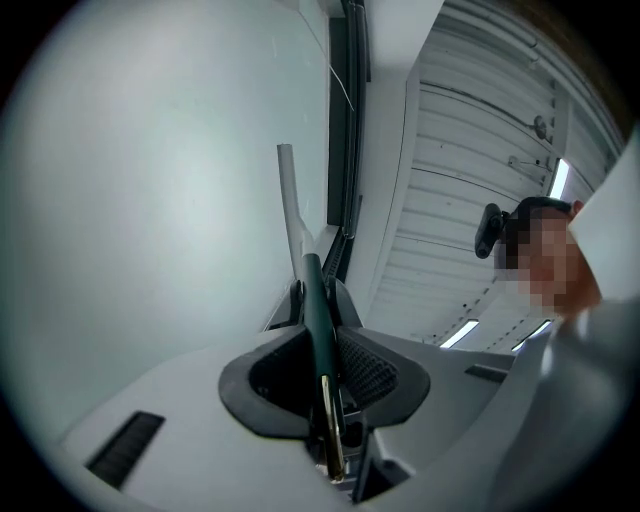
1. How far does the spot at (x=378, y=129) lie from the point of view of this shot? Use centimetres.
85.2 cm
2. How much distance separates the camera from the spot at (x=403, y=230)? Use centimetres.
144.8 cm
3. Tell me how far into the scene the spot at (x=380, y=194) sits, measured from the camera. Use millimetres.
1135 mm
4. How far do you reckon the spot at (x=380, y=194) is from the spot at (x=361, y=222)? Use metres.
0.296 m
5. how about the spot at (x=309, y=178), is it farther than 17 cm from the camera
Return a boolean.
True
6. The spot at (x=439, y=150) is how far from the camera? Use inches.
37.4 in
